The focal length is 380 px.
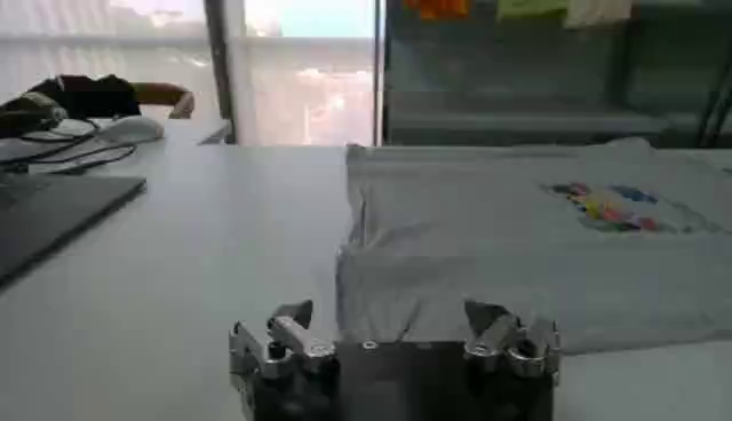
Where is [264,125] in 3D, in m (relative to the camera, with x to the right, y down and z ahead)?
(-0.485, -0.425, 1.783)

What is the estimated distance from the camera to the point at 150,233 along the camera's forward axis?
14.84 inches

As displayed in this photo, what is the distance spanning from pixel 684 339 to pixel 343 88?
5.279 feet

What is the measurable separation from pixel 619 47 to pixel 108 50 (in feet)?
6.965

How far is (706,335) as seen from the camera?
25.5 cm

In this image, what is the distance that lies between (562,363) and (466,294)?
0.079 meters

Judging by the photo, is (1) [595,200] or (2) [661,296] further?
(1) [595,200]

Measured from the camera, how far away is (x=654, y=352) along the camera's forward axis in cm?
24.6

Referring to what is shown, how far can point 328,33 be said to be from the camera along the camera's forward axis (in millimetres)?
1600

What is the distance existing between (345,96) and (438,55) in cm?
46.0

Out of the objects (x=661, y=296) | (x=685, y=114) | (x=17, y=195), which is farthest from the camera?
(x=685, y=114)

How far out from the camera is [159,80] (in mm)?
1714

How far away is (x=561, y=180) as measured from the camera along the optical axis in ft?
1.734

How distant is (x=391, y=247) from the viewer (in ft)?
1.146

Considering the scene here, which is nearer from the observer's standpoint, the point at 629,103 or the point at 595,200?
the point at 595,200

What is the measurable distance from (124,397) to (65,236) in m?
0.229

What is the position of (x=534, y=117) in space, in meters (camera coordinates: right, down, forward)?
(0.535, -0.313, 1.200)

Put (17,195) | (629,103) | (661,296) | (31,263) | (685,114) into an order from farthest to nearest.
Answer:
(629,103) → (685,114) → (17,195) → (31,263) → (661,296)

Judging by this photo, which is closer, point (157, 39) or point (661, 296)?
point (661, 296)

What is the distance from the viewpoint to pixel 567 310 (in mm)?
277

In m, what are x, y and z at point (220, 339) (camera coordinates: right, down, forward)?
(-0.098, 0.083, 0.251)

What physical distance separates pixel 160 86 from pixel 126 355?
164.0 centimetres

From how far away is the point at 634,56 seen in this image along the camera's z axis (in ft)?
4.621
